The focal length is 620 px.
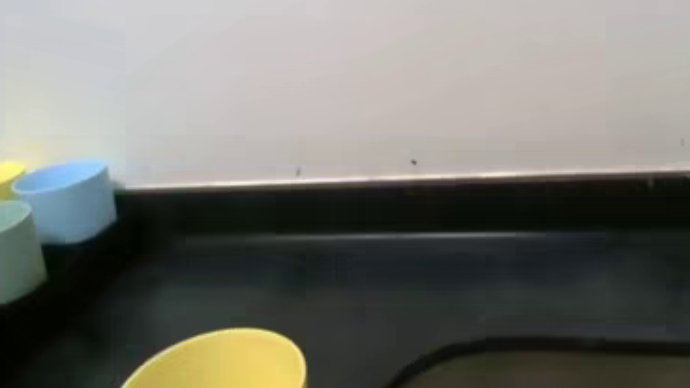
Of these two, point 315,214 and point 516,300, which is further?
point 315,214

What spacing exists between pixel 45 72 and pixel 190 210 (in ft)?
0.58

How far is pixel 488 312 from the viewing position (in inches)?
15.34

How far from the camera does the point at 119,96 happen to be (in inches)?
21.63

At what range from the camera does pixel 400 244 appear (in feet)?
1.61

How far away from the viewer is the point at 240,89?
20.55 inches

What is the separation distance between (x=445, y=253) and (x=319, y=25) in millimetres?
202

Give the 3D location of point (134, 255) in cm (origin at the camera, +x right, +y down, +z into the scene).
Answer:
(-18.2, 5.4, 53.3)

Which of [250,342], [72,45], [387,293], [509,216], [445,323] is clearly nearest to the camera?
[250,342]

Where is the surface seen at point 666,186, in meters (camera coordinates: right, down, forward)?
(0.241, -0.005, 0.453)

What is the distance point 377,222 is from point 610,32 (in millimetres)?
226

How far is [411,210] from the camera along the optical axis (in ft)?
1.66

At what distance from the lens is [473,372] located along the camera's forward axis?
348 millimetres

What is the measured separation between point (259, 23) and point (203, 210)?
0.17m

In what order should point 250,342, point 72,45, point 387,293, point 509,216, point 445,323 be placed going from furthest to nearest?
point 72,45 > point 509,216 > point 387,293 > point 445,323 > point 250,342

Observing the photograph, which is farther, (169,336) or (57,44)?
(57,44)

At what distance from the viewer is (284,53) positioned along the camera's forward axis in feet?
1.65

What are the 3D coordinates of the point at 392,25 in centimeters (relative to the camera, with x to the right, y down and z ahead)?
(3.7, -12.8, 47.7)

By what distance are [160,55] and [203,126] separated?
6.7 cm

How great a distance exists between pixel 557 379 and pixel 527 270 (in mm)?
109

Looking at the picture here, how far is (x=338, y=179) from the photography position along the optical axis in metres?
0.53

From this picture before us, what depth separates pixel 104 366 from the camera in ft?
1.29

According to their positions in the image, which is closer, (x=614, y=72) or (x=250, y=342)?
(x=250, y=342)
